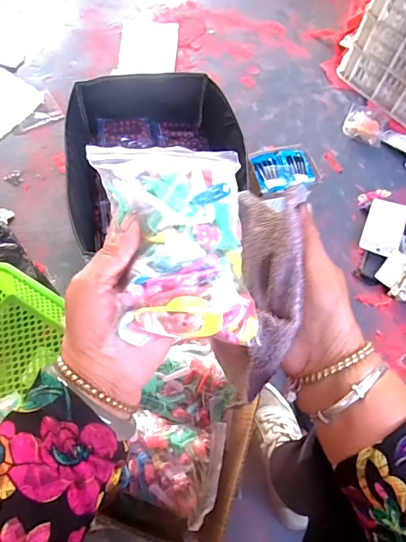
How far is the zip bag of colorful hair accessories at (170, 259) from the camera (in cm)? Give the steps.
Edges: (175, 146), (175, 340)
Real size ≈ 13.4 cm
Size in the image = 340 - 146 = 194 px
Focal length ≈ 420 px
Depth = focal length × real size / size in the image = 420 × 13.4 / 194 = 29.0 cm
